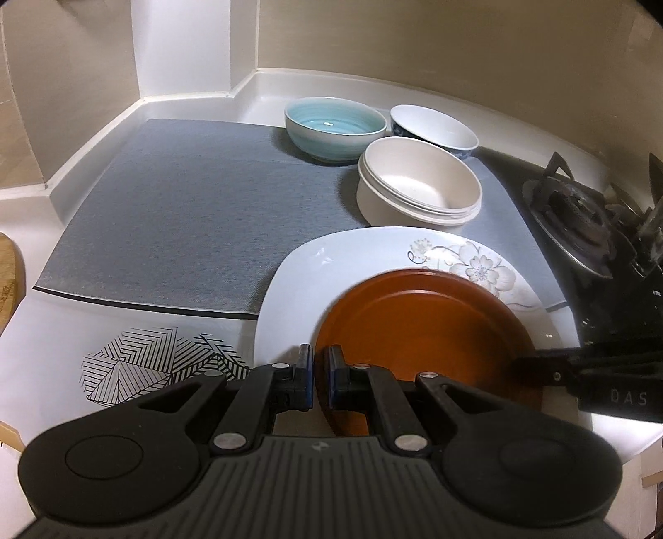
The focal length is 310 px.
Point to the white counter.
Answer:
[53, 344]

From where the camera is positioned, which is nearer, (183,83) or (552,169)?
(183,83)

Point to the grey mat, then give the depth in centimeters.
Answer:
(186, 216), 26.1 centimeters

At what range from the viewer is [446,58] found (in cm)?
40.6

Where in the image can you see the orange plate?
(422, 328)

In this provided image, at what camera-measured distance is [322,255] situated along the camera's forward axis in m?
0.198

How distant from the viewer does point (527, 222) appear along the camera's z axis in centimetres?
32.2

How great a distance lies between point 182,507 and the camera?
0.038 m

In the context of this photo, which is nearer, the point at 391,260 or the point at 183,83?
the point at 391,260

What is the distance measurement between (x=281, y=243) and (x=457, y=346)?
0.158m

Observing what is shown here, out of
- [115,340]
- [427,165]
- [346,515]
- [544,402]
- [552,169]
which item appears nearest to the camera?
[346,515]

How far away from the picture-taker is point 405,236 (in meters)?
0.232

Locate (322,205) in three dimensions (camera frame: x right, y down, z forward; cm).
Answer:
(-0.2, -7.1, 28.9)

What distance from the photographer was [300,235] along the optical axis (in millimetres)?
261

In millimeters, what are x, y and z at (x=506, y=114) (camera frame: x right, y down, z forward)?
(366, -330, 469)

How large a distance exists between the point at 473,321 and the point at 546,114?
1.928 ft

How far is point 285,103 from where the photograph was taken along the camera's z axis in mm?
462

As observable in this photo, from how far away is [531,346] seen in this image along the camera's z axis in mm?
168

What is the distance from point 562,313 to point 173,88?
53.7 centimetres

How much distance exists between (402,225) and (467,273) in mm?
69
